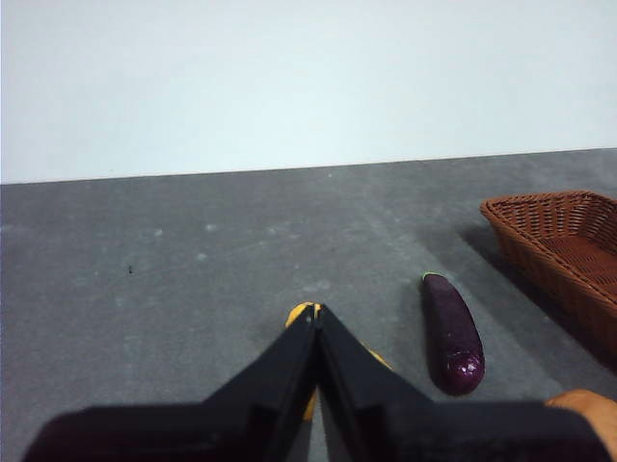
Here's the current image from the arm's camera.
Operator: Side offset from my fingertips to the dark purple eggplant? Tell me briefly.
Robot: Roughly 11.7 centimeters right for the dark purple eggplant.
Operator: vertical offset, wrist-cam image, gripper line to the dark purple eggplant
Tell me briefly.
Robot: 14.1 centimeters down relative to the gripper axis.
